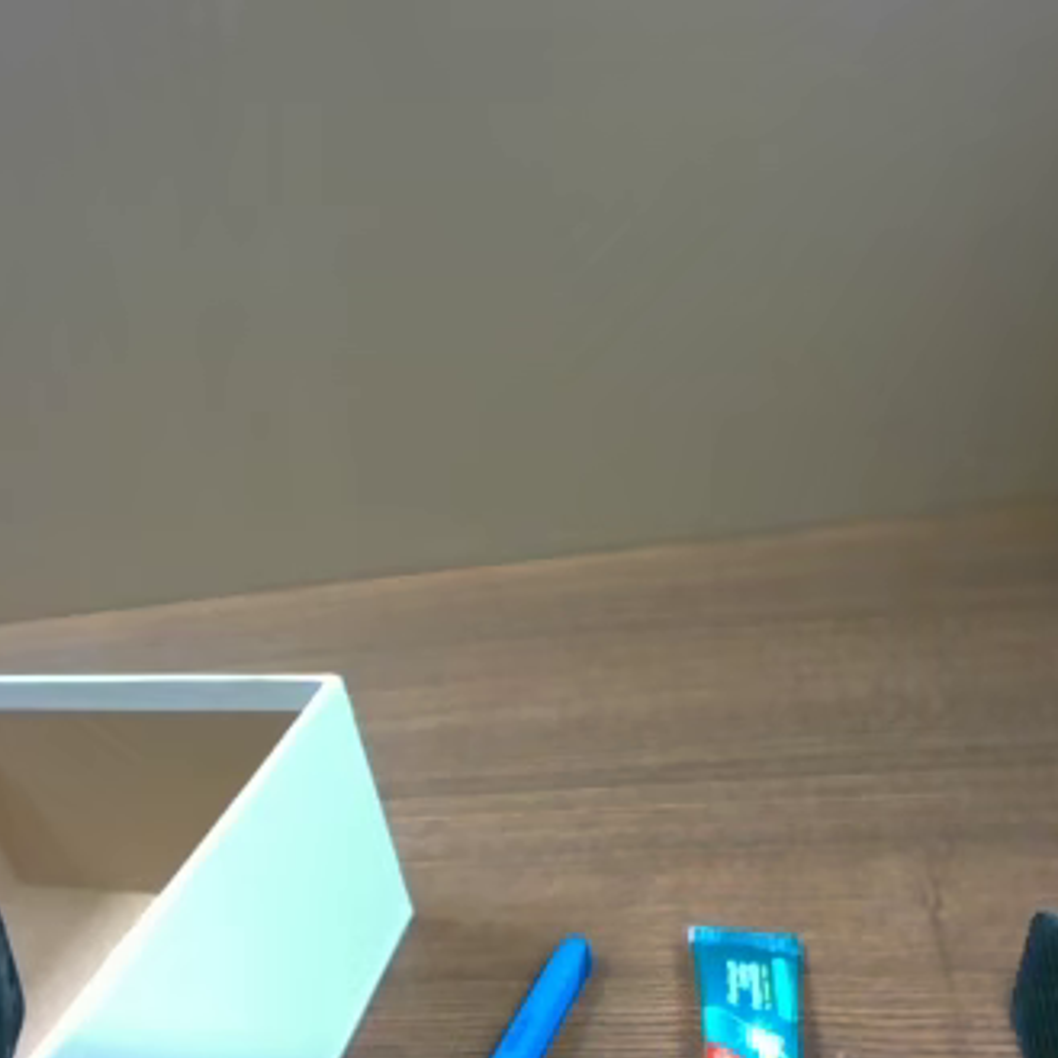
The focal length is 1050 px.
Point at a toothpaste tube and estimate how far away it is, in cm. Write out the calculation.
Pixel: (750, 963)
Opposite edges: (705, 1041), (799, 1041)
Size in pixels = 799 - 705 = 94 px
Physical size ≈ 2.6 cm
Depth = focal length · physical size / size in pixels = 1050 · 2.6 / 94 = 29.0 cm
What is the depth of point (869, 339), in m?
0.559
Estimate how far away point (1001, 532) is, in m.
0.564
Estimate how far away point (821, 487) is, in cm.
60.1
